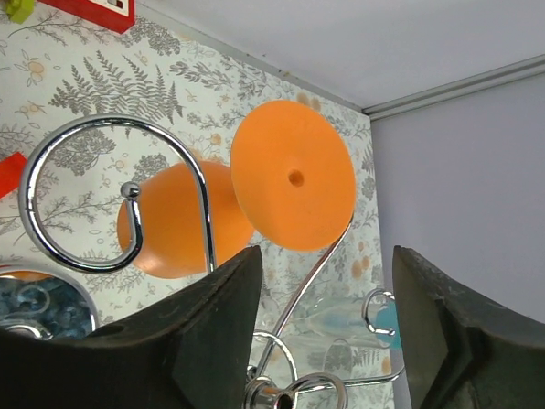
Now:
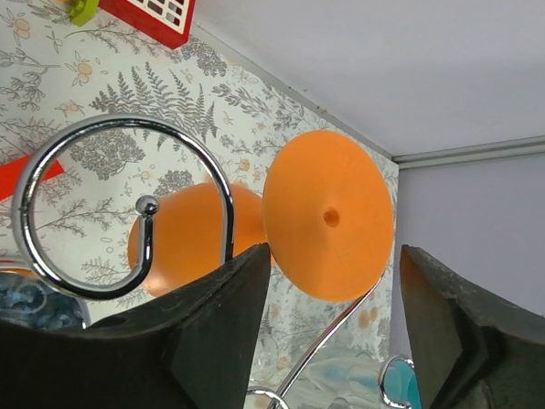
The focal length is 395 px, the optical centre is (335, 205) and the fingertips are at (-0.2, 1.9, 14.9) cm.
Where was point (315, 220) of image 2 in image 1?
[282, 183]
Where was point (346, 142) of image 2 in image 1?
[300, 108]
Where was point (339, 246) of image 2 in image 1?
[307, 203]
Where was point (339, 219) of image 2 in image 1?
[304, 179]
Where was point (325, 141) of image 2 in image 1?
[280, 111]
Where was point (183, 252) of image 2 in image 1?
[169, 230]
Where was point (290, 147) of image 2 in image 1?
[248, 121]
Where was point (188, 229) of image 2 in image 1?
[168, 206]
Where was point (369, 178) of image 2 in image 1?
[327, 139]
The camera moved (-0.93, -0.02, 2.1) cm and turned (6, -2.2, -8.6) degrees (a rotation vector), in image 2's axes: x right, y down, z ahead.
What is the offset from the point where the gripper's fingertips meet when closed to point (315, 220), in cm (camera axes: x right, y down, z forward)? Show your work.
Match in image 1: (282, 183)
Lens distortion: small
Without the rotation = (282, 183) rotated by (-6, 2.2, 8.6) degrees = (298, 218)
Shift in x = 298 - 315 = -17 px
Pixels from centre = 298 - 335 = -37 px
Depth = (focal length * move right - pixels from centre * move ahead) / shift = (395 * (-0.93) - (-37) * 2.1) / (-17) = (-367.35 - (-77.7)) / (-17) = -289.65 / (-17) = 17.0 cm
Right of the camera = (x - centre x) * depth / focal length = (315 - 335) * 17.0 / 395 = -0.9 cm
Down from the camera = (y - centre y) * depth / focal length = (220 - 205) * 17.0 / 395 = 0.6 cm
Offset = (right, down, depth) - fingertips = (-0.9, 0.6, 17.0) - (-0.2, 1.9, 14.9) = (-0.7, -1.3, 2.1) cm
Between the fingers? no
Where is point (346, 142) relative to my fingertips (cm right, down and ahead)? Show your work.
Match in image 1: (300, 108)
Lens distortion: small
Without the rotation = (300, 108) rotated by (-6, 2.2, 8.6) degrees = (327, 148)
Shift in x = 327 - 346 = -19 px
Pixels from centre = 327 - 335 = -8 px
Depth = (focal length * move right - pixels from centre * move ahead) / shift = (395 * (-0.93) - (-8) * 2.1) / (-19) = (-367.35 - (-16.8)) / (-19) = -350.55 / (-19) = 18.4 cm
Right of the camera = (x - centre x) * depth / focal length = (346 - 335) * 18.4 / 395 = 0.5 cm
Down from the camera = (y - centre y) * depth / focal length = (142 - 205) * 18.4 / 395 = -2.9 cm
Offset = (right, down, depth) - fingertips = (0.5, -2.9, 18.4) - (-0.2, 1.9, 14.9) = (0.7, -4.8, 3.5) cm
Between the fingers? no
